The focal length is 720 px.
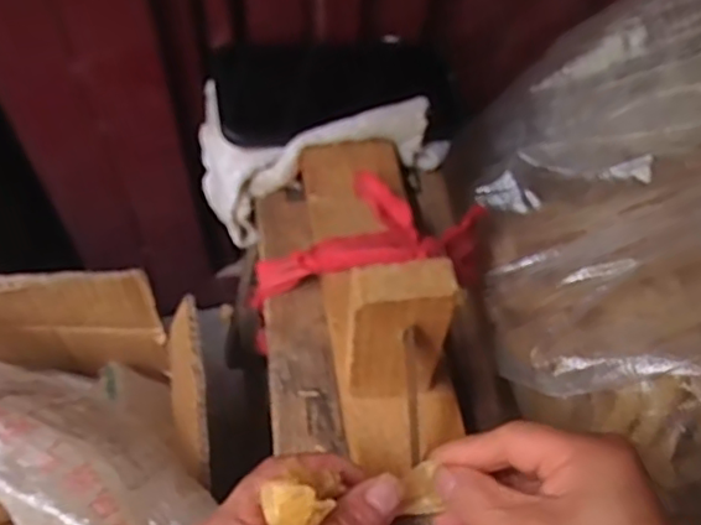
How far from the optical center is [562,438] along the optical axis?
11.15 inches

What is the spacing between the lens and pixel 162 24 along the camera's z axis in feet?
1.588

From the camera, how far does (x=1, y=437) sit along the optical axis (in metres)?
0.366

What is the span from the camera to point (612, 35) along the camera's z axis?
1.602ft

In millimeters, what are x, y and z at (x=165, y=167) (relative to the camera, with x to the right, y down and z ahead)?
(-150, -76, 587)

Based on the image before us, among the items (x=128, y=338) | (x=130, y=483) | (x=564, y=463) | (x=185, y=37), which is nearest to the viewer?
(x=564, y=463)

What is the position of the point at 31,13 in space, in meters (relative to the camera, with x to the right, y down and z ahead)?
(-0.196, -0.153, 0.454)

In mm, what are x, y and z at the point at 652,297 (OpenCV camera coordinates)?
(187, 22, 441)

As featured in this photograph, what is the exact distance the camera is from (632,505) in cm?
25.6

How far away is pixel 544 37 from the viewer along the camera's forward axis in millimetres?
609

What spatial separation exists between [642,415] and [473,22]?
1.136 ft

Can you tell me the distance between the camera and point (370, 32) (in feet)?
1.737

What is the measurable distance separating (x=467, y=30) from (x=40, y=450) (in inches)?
17.46

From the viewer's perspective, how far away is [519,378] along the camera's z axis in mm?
415

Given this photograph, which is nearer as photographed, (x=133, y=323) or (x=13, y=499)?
(x=13, y=499)

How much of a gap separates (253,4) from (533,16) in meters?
0.234

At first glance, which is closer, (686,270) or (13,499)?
(13,499)

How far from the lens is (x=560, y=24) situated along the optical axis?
0.597 m

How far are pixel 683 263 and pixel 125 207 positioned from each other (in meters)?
0.438

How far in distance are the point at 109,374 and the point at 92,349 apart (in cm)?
3.7

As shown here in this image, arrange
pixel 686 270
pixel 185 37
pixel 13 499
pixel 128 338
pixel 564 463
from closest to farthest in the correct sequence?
pixel 564 463, pixel 13 499, pixel 686 270, pixel 185 37, pixel 128 338

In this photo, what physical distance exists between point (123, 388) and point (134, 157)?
0.593 ft

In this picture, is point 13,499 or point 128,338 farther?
point 128,338
